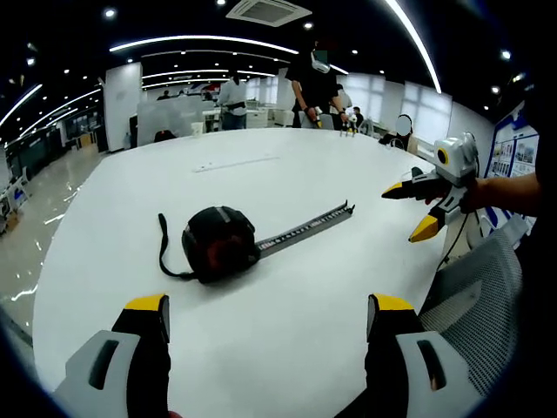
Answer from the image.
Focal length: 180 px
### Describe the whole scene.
A black tape measure with its blade partly pulled out lies on a large white table in an office-like room. Yellow-tipped gripper fingers show at the bottom edge, and a hand holds another gripper on the right. People stand in the background under a dark ceiling with bright strip lights.

### I want to know how far pixel column 251, row 84 is from the camera. Use cm. Answer in JSON.
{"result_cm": 538.7}

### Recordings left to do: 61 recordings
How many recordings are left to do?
There are 61 recordings left to do.

### Which one is more distant from the lens: pixel column 399, row 259 or pixel column 278, row 168? Answer in JSON.
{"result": "pixel column 278, row 168"}

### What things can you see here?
Tape measure, white table, yellow-tipped grippers, mesh chair, people, ceiling lights.

### What is the distance between the camera and the black tape measure near column 219, row 242? Use cm. Answer in JSON.
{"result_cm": 18.0}

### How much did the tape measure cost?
Can't tell from the photo.

### How far off is pixel column 399, row 259 from the black tape measure near column 219, row 242? Use cm. Answer in JSON.
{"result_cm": 29.5}

